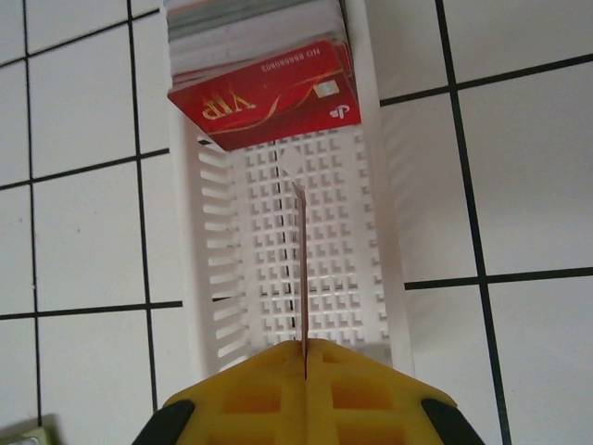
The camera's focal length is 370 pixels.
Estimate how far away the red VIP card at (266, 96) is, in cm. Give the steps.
Physical size: about 8.5 cm
Edges: (186, 114), (351, 79)
Size in the image = sqrt((351 - 186)^2 + (114 - 79)^2) = 169 px
Depth = focal length * physical size / size in the image = 370 * 8.5 / 169 = 18.6 cm
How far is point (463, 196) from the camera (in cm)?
18.5
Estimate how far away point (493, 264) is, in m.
0.179
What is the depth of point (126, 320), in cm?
24.2
